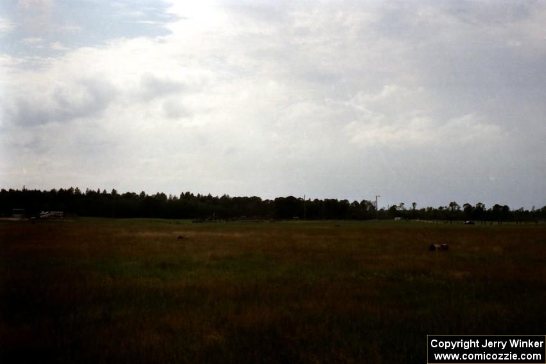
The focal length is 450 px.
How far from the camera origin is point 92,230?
4991cm

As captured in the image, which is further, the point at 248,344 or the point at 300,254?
the point at 300,254

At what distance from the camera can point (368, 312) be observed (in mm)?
11219

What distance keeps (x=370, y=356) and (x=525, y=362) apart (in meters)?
2.86

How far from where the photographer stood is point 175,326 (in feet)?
32.3

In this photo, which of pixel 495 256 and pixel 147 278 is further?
pixel 495 256

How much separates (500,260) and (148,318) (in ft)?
64.5

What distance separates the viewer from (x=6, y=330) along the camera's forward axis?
9312 millimetres

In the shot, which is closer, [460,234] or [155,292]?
[155,292]

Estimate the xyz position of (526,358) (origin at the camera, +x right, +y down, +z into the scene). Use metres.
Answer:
(4.68, 3.25, 8.23)

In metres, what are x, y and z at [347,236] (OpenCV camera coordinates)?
(7.59, 5.55, 45.56)

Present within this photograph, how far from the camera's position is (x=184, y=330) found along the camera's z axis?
31.4ft

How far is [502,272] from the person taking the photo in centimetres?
1842

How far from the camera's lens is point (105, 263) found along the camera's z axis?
20.5 m

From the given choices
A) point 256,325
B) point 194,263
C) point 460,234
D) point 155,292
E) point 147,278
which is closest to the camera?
point 256,325

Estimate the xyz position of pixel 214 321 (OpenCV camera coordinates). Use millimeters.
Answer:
(-1350, 3230, 10352)

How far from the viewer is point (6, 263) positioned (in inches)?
787

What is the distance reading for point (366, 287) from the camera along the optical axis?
48.8 ft

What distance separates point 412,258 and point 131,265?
14.3 metres

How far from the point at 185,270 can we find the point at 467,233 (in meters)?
45.8

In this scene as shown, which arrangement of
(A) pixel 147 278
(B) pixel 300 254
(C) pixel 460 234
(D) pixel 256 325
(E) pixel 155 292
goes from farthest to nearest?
1. (C) pixel 460 234
2. (B) pixel 300 254
3. (A) pixel 147 278
4. (E) pixel 155 292
5. (D) pixel 256 325

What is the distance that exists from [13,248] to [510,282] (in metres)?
26.8

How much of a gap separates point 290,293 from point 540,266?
13.7 metres
